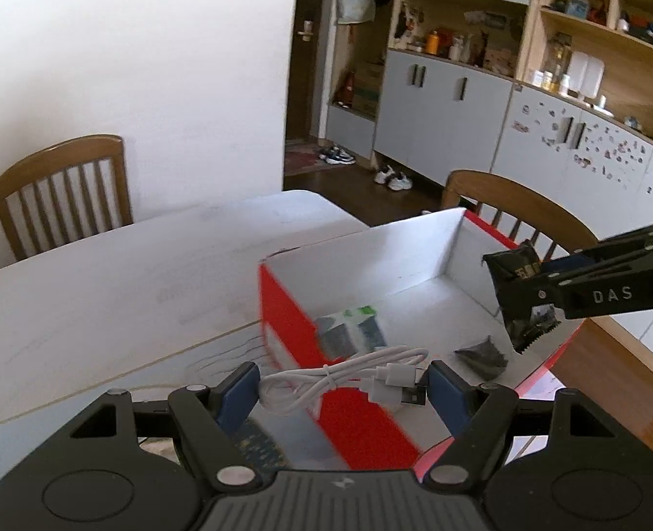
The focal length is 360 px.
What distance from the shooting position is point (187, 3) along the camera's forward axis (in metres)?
0.848

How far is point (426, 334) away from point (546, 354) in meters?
0.139

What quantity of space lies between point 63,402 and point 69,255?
279 millimetres

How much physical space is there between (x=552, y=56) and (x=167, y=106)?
1.933 meters

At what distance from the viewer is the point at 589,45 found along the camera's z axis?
4.164ft

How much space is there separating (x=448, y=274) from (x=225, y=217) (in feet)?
1.173

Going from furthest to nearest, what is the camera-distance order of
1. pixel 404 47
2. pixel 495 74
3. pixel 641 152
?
pixel 404 47
pixel 495 74
pixel 641 152

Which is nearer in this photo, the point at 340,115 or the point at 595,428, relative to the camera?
the point at 595,428

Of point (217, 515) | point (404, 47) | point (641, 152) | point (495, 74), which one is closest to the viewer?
point (217, 515)

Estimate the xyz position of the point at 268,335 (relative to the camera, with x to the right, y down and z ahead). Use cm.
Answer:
(-5.7, 6.8, 34.4)

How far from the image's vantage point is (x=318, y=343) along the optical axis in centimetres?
25.1

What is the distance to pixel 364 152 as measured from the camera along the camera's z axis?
2.991 metres

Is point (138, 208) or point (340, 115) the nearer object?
point (138, 208)

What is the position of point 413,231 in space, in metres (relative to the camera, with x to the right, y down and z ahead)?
(0.095, -0.037, 0.389)

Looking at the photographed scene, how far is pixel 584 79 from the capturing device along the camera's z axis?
1.356 metres

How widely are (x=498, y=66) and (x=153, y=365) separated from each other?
229.5cm

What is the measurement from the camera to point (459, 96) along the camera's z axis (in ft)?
6.426

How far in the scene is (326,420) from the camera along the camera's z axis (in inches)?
10.77

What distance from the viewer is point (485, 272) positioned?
41.5 centimetres

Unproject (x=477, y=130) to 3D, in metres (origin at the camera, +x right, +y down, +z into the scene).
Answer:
(0.887, -0.812, 1.925)

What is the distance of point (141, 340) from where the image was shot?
0.356 metres

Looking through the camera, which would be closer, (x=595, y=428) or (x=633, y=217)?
(x=595, y=428)

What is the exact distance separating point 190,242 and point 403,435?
1.414 ft
